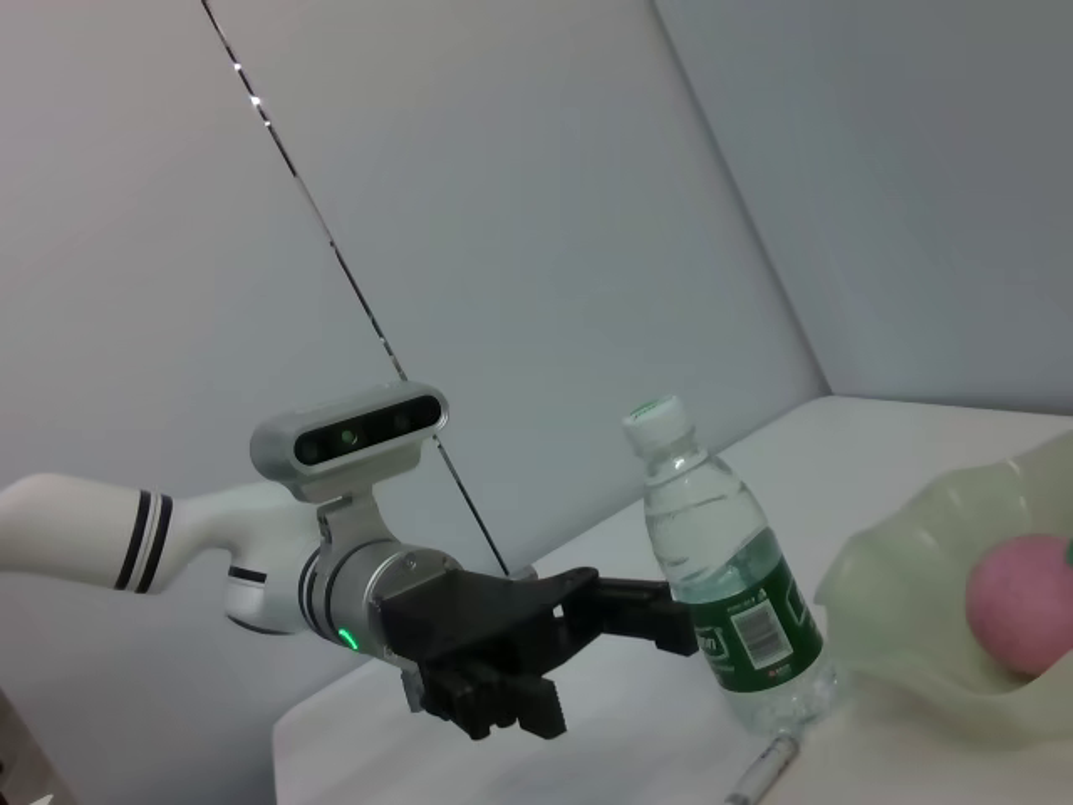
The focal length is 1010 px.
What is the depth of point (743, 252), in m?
0.97
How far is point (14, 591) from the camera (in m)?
0.80
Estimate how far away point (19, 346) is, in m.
0.79
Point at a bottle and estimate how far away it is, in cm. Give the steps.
Position in the image: (716, 549)
Edges: (643, 405), (804, 726)
Size in pixels = sqrt((804 - 643)^2 + (726 - 405)^2) = 359 px
Actual size: about 18.0 cm
Depth = focal length * actual size / size in pixels = 1010 * 18.0 / 359 = 50.6 cm
